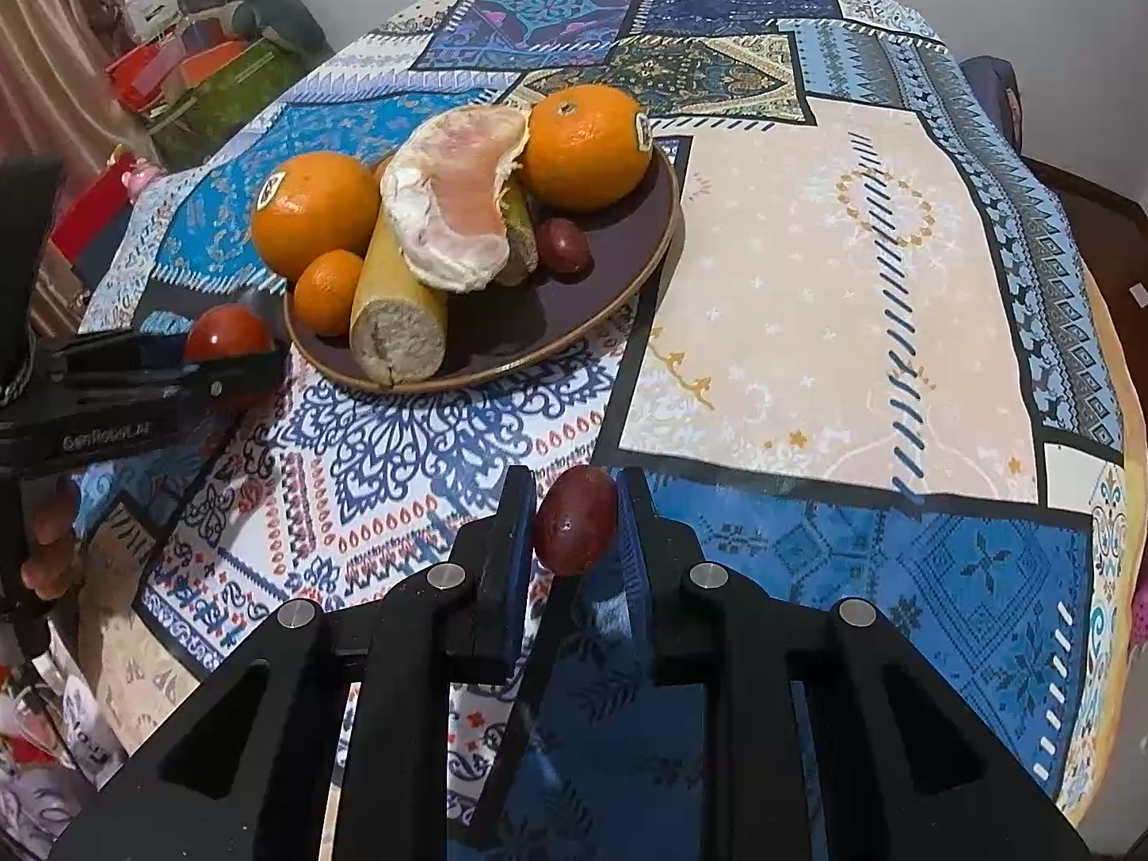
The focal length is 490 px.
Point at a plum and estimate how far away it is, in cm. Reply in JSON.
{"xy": [577, 531], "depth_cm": 11.0}
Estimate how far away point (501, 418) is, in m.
0.167
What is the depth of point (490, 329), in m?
0.184
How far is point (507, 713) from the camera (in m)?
0.115
